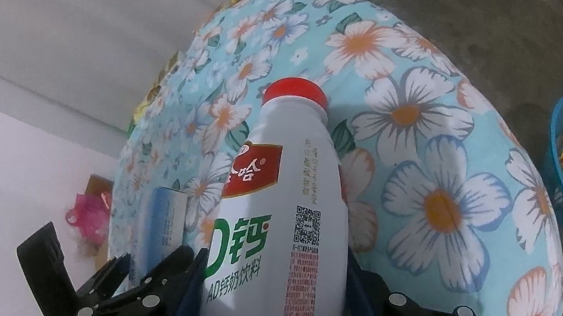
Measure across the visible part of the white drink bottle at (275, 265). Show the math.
Real size: about 5.3 cm
Edges: (208, 256), (347, 275)
Size in the image = sqrt((347 - 208)^2 + (275 - 256)^2) = 140 px
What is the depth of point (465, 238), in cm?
7.5
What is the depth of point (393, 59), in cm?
11.7
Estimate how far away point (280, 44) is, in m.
0.191
